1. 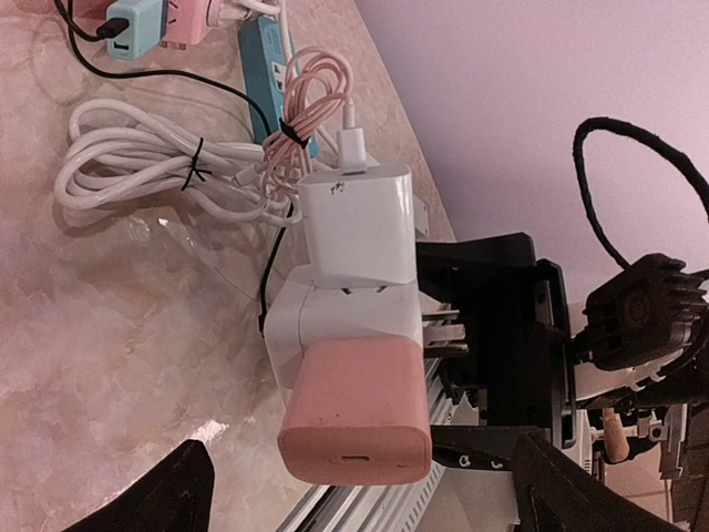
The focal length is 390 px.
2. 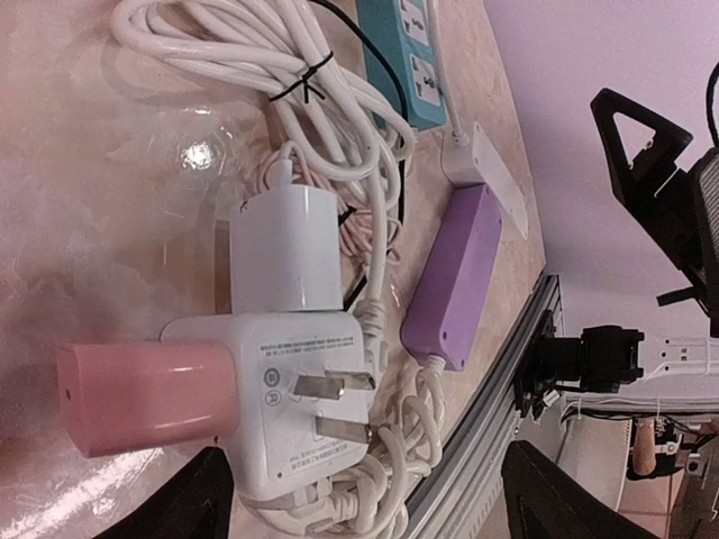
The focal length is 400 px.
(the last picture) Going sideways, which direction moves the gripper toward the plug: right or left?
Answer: right
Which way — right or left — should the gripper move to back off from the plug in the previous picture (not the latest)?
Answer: right
